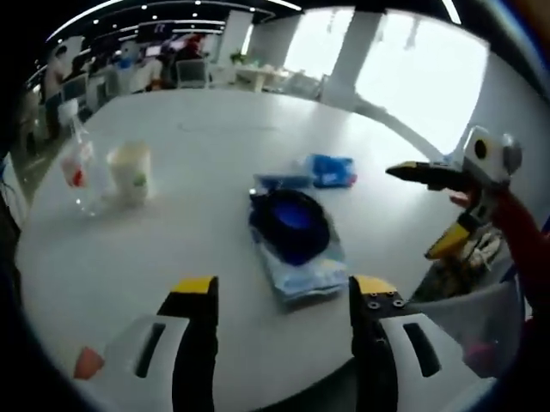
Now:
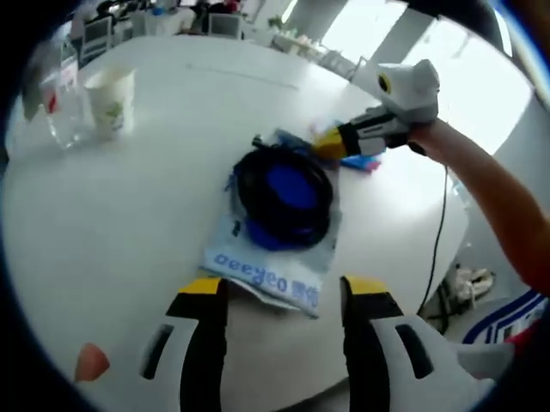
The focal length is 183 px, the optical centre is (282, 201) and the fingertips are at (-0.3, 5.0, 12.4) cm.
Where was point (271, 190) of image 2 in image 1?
[282, 221]
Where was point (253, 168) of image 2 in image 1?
[264, 208]
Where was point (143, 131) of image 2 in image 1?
[162, 193]
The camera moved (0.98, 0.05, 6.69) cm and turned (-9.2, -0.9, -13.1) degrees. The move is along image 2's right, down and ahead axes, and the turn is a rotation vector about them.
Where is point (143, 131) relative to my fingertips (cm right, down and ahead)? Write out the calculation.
Same point in image 1: (162, 193)
Lens distortion: too large to triangulate
Estimated depth ≈ 17.0 cm
Right of the camera ≈ -17.6 cm
Down from the camera ≈ -8.9 cm
Offset = (right, down, depth) - fingertips = (-17.6, -8.9, 17.0) - (-0.3, 5.0, 12.4) = (-17.3, -13.9, 4.6) cm
Between the fingers? no
